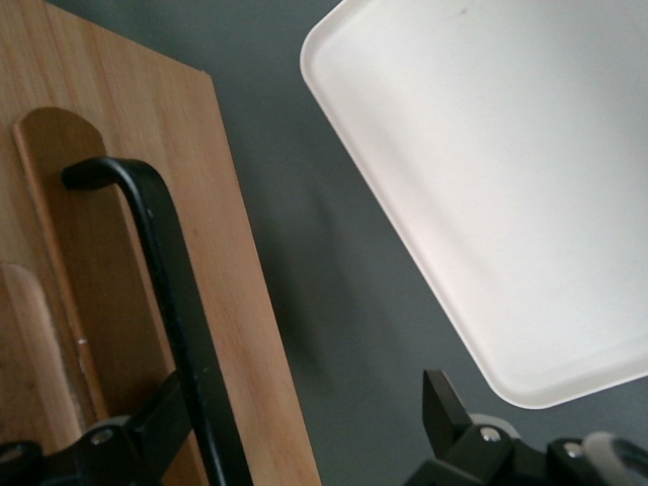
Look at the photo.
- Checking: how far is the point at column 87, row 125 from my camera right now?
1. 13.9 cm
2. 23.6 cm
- 1
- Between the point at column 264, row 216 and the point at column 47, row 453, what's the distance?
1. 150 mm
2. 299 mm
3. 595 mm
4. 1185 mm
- 2
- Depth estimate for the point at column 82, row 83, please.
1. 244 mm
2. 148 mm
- 2
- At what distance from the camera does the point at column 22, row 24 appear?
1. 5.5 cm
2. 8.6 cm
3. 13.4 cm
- 3
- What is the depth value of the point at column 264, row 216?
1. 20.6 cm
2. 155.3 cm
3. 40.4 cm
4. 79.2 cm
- 3
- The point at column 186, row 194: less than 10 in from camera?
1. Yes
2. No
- 1
